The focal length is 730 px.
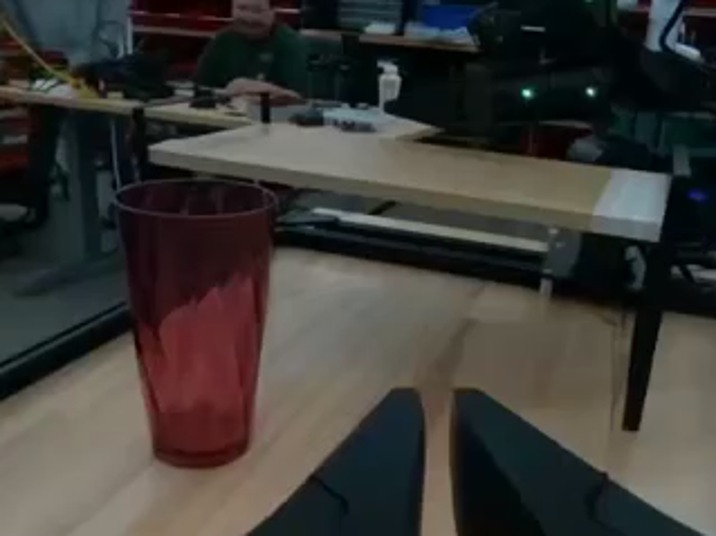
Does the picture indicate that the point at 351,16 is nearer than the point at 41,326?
No

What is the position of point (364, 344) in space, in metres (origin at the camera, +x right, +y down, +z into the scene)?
(0.006, 0.066, 0.621)

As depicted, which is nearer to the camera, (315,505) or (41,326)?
(315,505)

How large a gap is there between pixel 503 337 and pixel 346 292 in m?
0.171

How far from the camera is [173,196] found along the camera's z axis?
439 millimetres

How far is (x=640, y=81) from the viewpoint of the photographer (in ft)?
2.233

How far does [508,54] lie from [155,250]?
432 mm

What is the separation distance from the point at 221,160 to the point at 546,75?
30.6cm

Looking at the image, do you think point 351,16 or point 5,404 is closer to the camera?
point 5,404

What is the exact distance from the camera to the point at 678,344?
25.93 inches

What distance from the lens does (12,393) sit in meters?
0.509

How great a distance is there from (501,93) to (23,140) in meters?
3.612

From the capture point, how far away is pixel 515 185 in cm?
54.6

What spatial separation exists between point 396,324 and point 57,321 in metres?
2.504

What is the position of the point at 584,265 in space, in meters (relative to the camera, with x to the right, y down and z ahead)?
(0.237, -0.002, 0.752)

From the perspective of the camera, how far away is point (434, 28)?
14.149 feet

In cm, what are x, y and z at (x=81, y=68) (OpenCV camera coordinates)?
(-111.4, -80.5, 301.0)

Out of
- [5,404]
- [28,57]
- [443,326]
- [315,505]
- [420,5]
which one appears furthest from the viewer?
[420,5]

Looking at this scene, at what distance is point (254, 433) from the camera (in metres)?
0.476

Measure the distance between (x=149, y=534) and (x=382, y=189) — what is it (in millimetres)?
275

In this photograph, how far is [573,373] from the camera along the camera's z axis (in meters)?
0.585

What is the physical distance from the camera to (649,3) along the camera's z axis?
229.4cm

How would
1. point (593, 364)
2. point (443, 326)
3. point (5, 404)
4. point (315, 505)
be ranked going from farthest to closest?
point (443, 326)
point (593, 364)
point (5, 404)
point (315, 505)
